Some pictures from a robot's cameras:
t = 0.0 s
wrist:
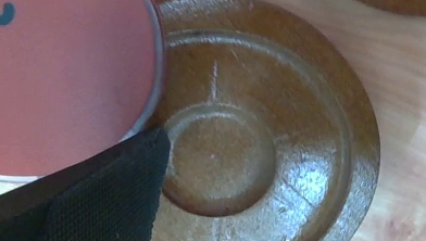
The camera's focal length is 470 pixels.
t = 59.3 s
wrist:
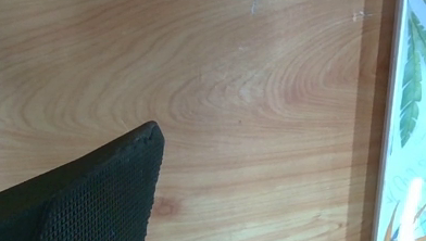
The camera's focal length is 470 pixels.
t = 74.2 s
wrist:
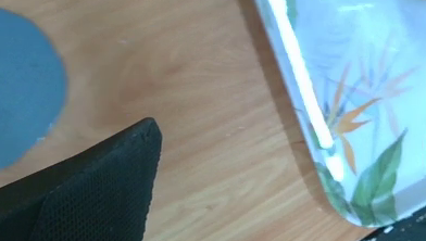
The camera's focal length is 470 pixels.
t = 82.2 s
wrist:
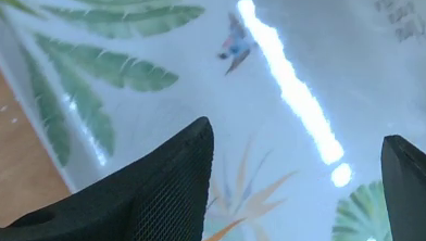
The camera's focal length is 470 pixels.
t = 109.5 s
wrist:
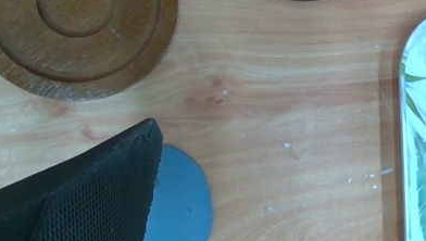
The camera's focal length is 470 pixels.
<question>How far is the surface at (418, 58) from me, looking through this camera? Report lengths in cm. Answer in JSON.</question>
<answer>{"estimate_cm": 29.5}</answer>
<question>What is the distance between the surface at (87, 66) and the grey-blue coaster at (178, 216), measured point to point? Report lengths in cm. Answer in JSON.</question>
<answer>{"estimate_cm": 9.9}</answer>
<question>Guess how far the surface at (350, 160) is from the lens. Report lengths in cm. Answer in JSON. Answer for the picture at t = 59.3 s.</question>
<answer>{"estimate_cm": 23.8}</answer>
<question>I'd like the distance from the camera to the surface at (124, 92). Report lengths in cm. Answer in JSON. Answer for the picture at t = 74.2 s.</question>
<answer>{"estimate_cm": 29.6}</answer>
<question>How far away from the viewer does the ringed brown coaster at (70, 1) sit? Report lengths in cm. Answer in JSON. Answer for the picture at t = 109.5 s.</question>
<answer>{"estimate_cm": 27.3}</answer>
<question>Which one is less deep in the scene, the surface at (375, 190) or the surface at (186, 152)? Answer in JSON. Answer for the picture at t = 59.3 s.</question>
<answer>{"estimate": "surface at (186, 152)"}</answer>
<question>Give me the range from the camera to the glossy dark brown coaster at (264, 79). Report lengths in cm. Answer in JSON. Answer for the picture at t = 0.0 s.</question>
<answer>{"estimate_cm": 14.8}</answer>
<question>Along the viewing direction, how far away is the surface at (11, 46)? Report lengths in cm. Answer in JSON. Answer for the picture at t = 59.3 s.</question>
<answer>{"estimate_cm": 17.3}</answer>
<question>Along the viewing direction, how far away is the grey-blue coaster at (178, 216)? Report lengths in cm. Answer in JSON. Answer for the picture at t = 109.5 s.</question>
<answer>{"estimate_cm": 28.5}</answer>
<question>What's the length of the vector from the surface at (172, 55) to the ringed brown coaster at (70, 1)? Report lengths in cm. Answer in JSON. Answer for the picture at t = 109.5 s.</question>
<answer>{"estimate_cm": 6.2}</answer>
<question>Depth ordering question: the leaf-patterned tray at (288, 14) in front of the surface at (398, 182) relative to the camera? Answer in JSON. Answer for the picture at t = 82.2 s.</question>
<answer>{"estimate": false}</answer>
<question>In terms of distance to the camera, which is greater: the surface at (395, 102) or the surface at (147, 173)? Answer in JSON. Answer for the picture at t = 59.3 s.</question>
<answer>{"estimate": "surface at (395, 102)"}</answer>
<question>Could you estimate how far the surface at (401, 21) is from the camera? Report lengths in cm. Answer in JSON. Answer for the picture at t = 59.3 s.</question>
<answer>{"estimate_cm": 19.2}</answer>
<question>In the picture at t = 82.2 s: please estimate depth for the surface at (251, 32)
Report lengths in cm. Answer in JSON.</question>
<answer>{"estimate_cm": 26.5}</answer>
